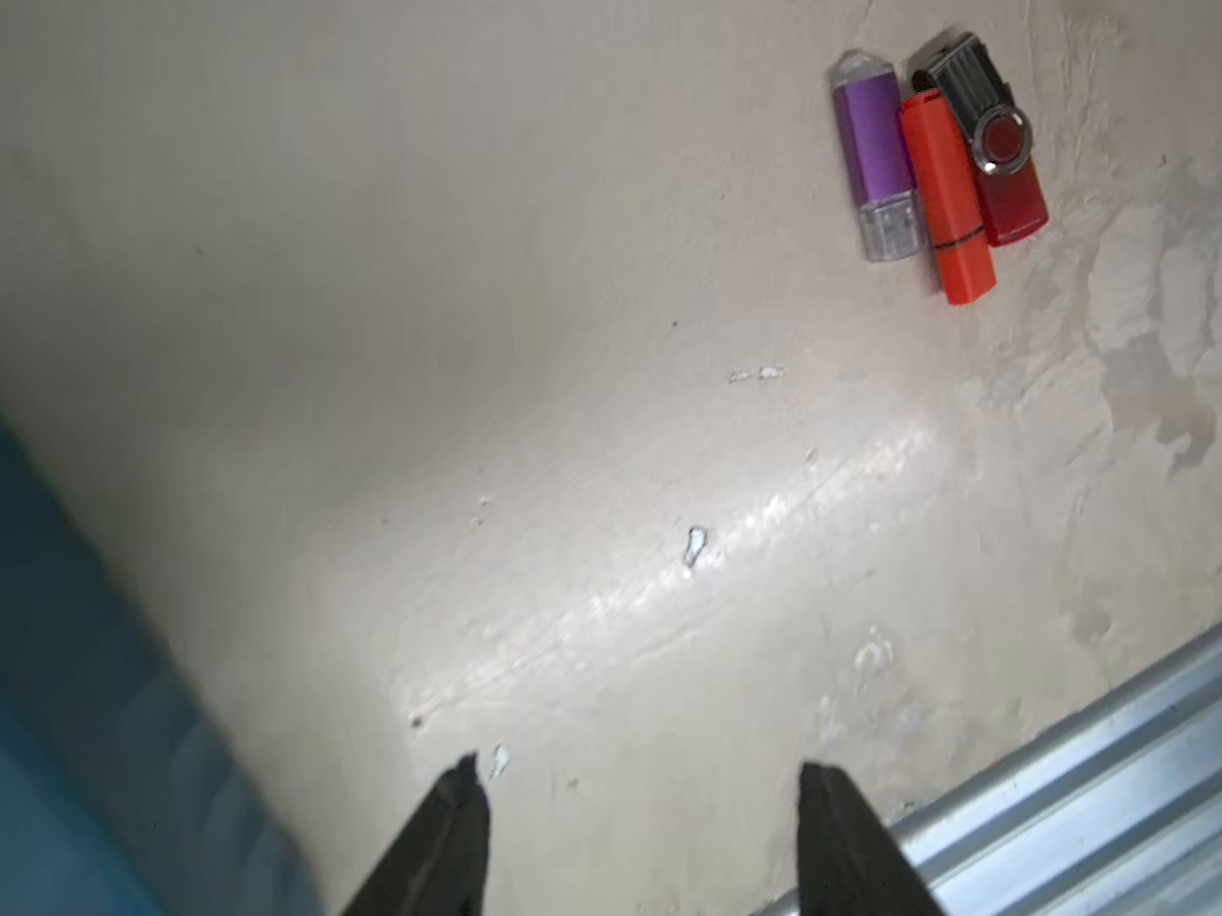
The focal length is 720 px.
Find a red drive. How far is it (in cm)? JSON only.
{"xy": [956, 74], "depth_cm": 19.9}
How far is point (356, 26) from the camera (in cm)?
17.9
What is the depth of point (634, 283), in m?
0.197
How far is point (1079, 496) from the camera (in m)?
0.228
